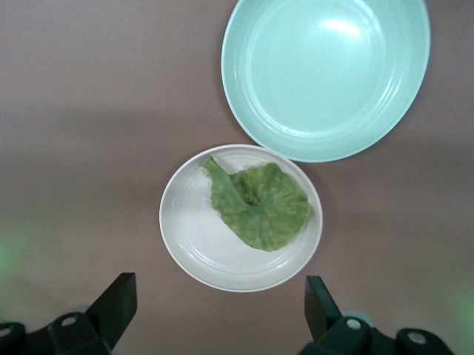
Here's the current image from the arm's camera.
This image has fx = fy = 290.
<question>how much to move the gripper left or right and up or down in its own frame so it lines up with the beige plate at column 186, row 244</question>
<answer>6.0 cm to the left / 4.0 cm down</answer>
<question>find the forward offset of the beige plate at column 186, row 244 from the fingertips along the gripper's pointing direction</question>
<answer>21.0 cm</answer>
